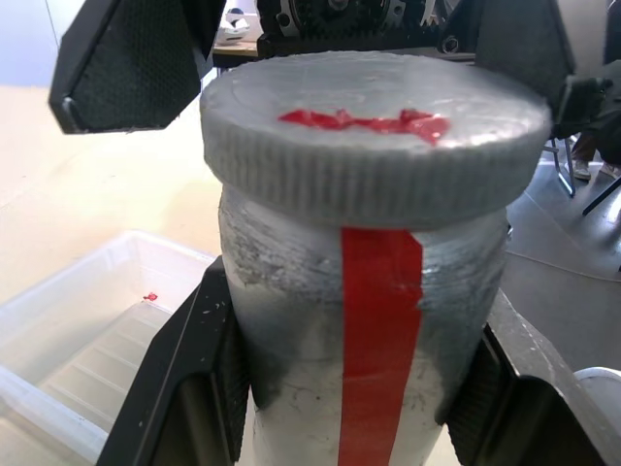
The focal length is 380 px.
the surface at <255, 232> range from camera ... 56 mm.
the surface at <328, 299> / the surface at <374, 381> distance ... 16 mm.
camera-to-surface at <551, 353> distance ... 61 mm.
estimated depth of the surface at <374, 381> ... 59 mm.
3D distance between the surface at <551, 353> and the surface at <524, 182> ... 29 mm.
